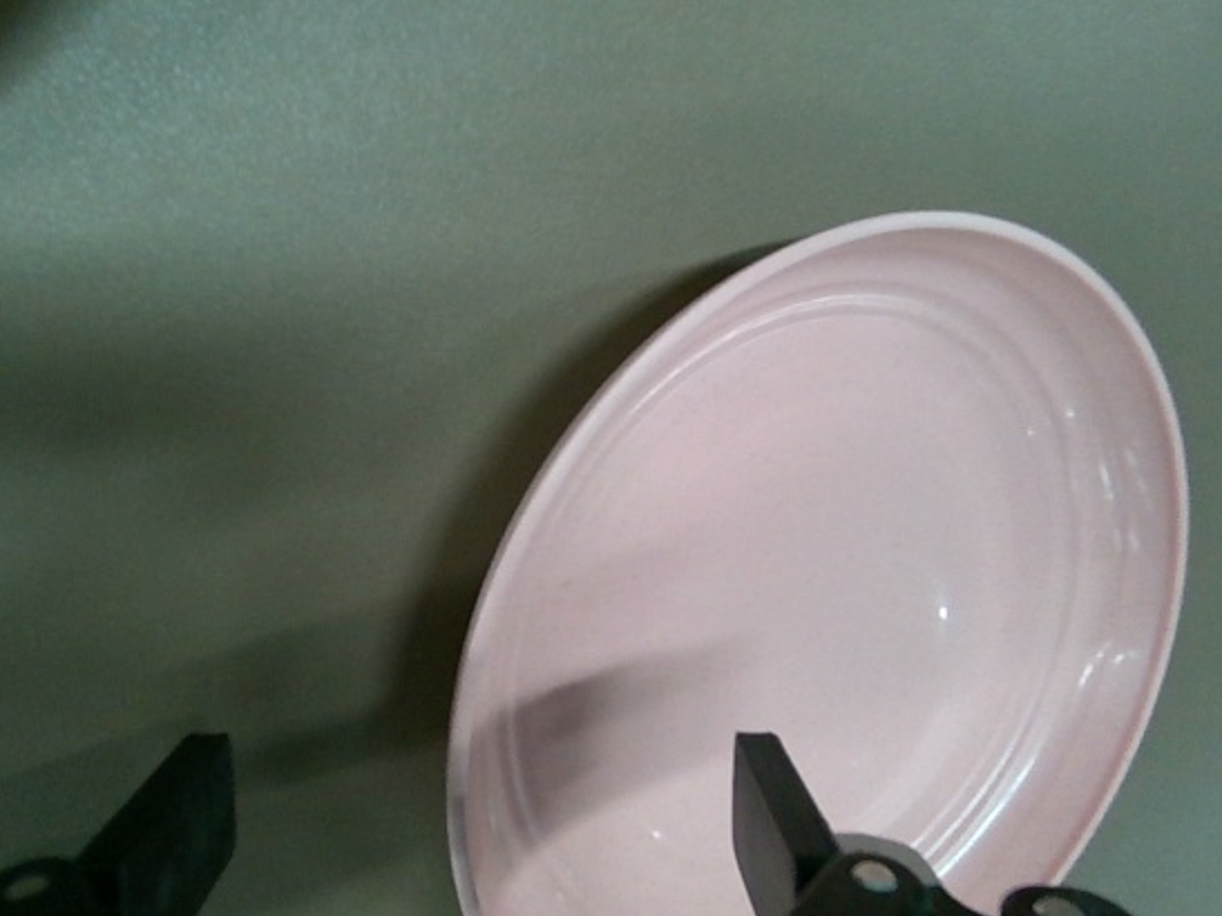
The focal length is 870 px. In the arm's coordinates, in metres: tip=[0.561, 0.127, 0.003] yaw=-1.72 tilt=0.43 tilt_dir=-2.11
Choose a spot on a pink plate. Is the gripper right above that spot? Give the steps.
Pink plate: pixel (867, 517)
Spot straight below the gripper: (484, 755)
Offset right in the image ≈ 0.099 m
Offset up in the image ≈ 0.030 m
Image right, in the arm's axes = (cos(yaw), sin(yaw)) = (cos(-1.72), sin(-1.72)) = (-0.149, -0.989)
Image up, in the arm's axes = (-sin(yaw), cos(yaw)) = (0.989, -0.149)
Move = offset right × image right + offset up × image up = 0.099 × (-0.149, -0.989) + 0.030 × (0.989, -0.149) = (0.015, -0.102) m
Target = tip + move = (0.561, 0.127) + (0.015, -0.102) = (0.576, 0.025) m
Distance to move = √(0.015² + (-0.102)²) = 0.103 m
Lined up (within 0.02 m)? 0.103 ≥ 0.02, so no
